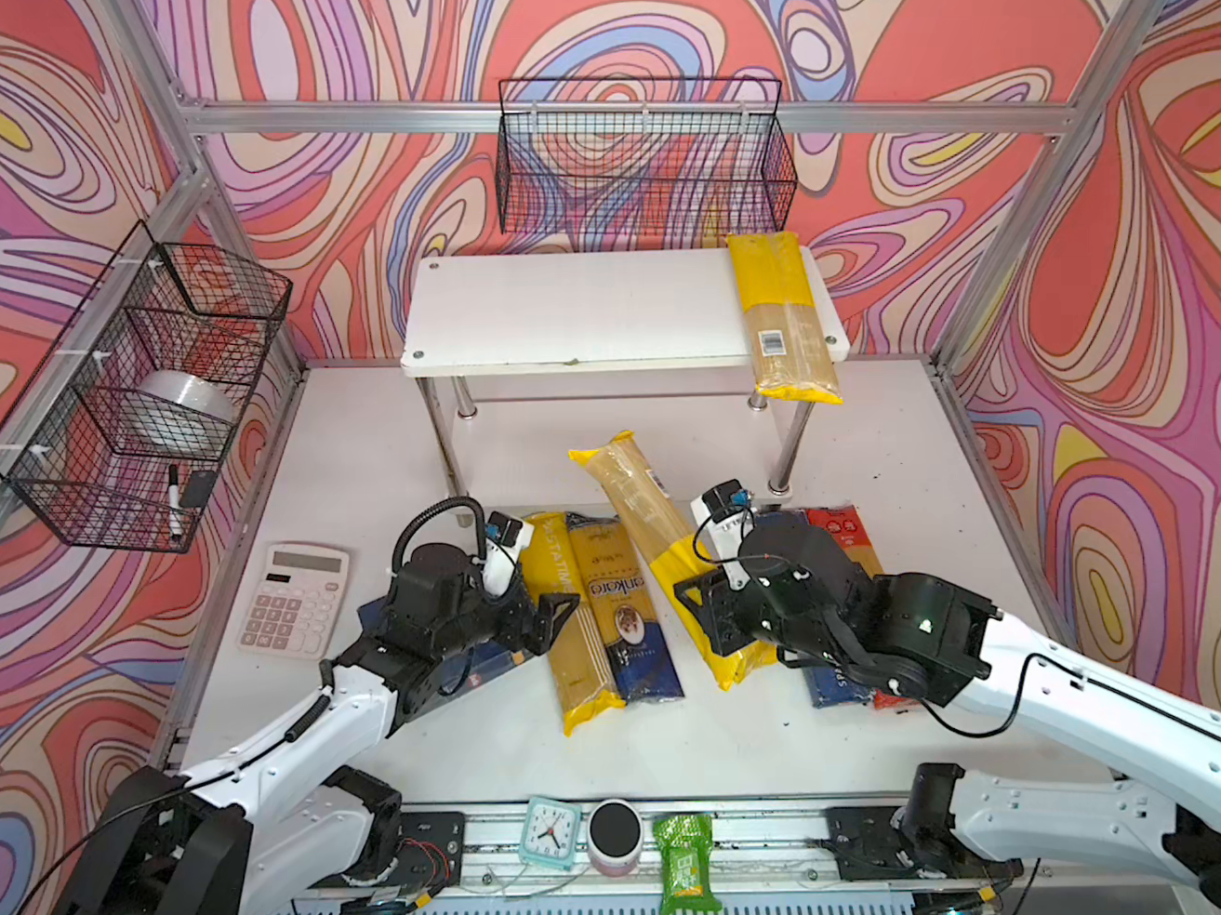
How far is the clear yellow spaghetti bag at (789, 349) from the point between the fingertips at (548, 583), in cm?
40.2
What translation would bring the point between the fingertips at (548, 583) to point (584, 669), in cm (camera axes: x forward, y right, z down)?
0.6, 4.5, 11.0
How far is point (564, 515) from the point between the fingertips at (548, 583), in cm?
17.1
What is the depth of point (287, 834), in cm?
55.0
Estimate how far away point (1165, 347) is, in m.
0.797
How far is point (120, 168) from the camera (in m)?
0.822
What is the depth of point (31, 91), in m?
0.687
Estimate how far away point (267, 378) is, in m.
1.202
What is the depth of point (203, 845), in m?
0.410
